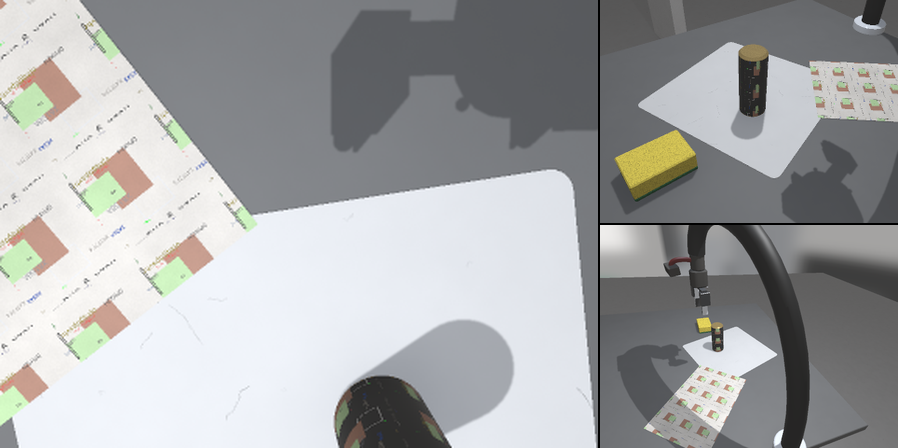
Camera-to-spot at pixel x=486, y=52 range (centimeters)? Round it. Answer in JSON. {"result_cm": 38}
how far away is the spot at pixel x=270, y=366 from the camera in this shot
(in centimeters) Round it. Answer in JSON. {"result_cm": 39}
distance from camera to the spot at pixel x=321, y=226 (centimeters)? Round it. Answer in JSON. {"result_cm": 38}
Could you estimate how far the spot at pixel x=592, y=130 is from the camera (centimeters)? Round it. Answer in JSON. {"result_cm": 39}
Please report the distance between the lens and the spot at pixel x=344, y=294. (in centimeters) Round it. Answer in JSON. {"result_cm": 39}
